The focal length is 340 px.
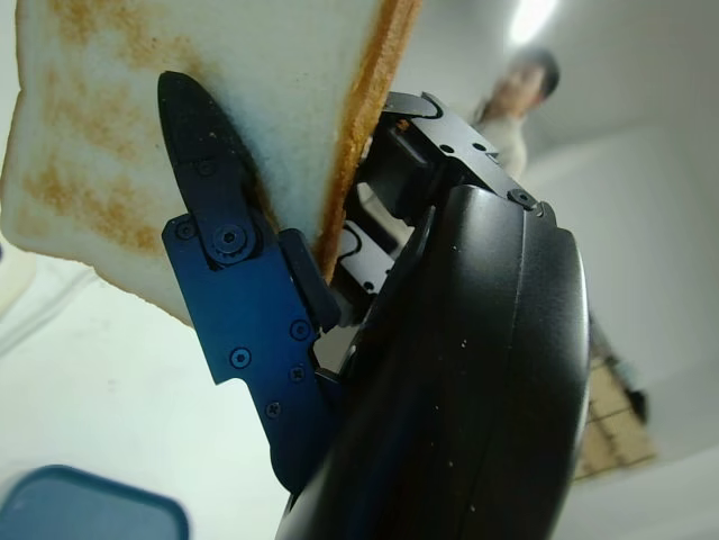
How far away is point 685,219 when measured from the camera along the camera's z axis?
2.800 m

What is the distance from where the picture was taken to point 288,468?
6.6 centimetres

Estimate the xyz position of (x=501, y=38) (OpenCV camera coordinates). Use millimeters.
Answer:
(1708, -2491, 3699)

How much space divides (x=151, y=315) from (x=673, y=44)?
12.839 feet

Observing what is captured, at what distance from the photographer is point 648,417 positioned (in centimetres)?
278.6

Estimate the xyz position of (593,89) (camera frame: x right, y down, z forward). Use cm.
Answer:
(236.6, -167.7, 319.4)

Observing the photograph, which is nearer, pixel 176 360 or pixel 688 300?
pixel 176 360

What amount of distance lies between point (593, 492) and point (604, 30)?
397.8 centimetres

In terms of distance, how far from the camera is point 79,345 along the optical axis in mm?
341

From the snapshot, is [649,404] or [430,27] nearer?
[649,404]

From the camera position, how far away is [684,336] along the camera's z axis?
276.8 cm

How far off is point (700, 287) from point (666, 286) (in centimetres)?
24.7

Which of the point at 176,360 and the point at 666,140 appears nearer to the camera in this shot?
the point at 176,360

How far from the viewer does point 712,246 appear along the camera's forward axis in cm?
272.1

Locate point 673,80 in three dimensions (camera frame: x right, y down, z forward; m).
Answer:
(2.635, -1.484, 2.623)

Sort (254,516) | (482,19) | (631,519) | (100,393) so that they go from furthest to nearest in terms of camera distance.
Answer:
1. (482,19)
2. (631,519)
3. (254,516)
4. (100,393)

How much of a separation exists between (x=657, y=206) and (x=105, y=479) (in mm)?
3967

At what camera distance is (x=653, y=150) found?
9.695ft

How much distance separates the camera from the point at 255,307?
0.072 meters

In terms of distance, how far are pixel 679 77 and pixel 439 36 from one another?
237.0 cm

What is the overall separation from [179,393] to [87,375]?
101mm

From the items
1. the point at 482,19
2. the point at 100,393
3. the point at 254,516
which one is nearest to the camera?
the point at 100,393

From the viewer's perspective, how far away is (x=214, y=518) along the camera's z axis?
14.21 inches
